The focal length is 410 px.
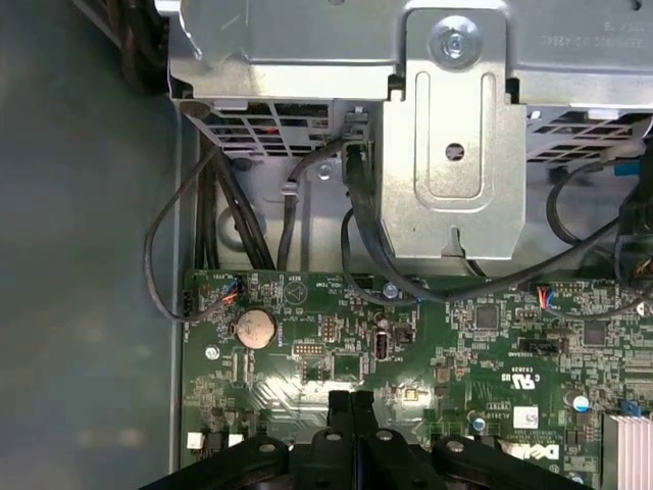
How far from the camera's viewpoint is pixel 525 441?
0.703ft

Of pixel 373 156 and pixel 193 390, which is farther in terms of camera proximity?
pixel 193 390

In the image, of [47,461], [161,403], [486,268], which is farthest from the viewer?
[486,268]

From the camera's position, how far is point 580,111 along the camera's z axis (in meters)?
0.144

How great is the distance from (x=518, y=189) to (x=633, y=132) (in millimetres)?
64

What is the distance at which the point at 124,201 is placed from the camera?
15.8 centimetres

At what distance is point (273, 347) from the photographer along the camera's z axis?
0.216 meters

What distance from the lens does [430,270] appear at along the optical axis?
228 millimetres

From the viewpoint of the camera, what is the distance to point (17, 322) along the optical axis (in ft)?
0.334

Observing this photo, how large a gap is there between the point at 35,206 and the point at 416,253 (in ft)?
0.367

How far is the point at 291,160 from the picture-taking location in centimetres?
22.8

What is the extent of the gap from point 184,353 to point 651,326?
0.251 m

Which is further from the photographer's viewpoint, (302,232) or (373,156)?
(302,232)

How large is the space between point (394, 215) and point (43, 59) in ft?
0.361

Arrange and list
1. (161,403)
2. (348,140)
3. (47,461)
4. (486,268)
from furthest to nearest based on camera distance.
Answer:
(486,268) → (161,403) → (348,140) → (47,461)

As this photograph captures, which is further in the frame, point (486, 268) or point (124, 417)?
point (486, 268)

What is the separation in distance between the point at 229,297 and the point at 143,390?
5.5cm

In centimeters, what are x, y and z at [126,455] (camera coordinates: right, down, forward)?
(-8.1, 8.4, 16.4)

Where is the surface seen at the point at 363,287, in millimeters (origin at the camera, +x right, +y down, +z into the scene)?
(21, 20, 213)

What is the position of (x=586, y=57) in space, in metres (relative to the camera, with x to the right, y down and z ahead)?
(0.088, -0.065, 0.135)

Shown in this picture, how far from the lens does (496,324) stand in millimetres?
215

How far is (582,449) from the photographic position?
0.214 meters

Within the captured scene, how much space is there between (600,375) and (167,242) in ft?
0.777
